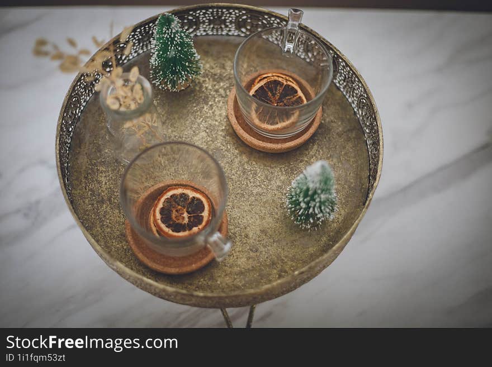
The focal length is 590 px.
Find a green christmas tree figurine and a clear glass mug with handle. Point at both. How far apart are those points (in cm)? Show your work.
Green christmas tree figurine: at (173, 55), depth ≈ 62.1 cm
Clear glass mug with handle: at (289, 75), depth ≈ 65.0 cm
Offset across the image ≈ 12.6 cm
Depth offset = 65.0 − 62.1 = 2.9 cm
Total distance = √(offset across the image² + depth offset²) = √(12.6² + 2.9²) = 12.9 cm
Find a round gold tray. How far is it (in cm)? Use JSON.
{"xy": [244, 167], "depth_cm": 64.3}
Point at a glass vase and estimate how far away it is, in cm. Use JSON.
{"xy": [133, 122], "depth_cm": 61.6}
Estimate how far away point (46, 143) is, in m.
0.798
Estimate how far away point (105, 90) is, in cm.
59.5
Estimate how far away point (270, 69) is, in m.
0.669
